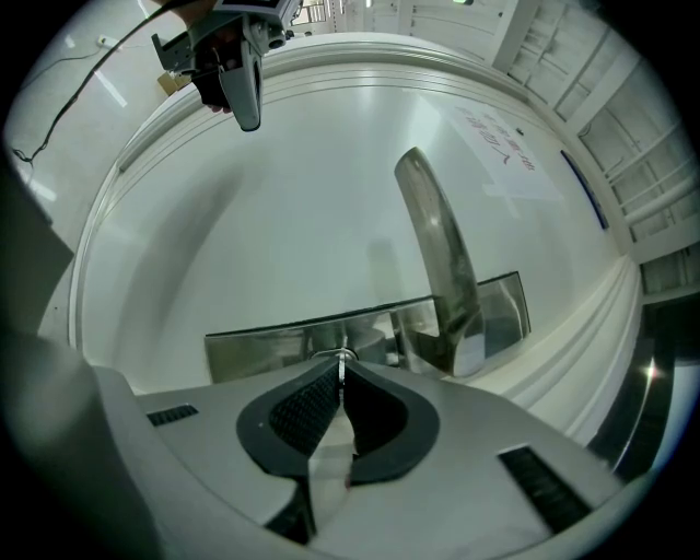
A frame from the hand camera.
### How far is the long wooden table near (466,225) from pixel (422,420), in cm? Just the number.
No long wooden table visible.

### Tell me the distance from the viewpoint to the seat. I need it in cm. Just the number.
No seat in view.

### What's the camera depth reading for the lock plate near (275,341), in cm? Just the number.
12.9

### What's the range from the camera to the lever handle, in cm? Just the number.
8.0

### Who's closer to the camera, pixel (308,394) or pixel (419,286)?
pixel (308,394)

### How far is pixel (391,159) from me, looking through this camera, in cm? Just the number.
17.5

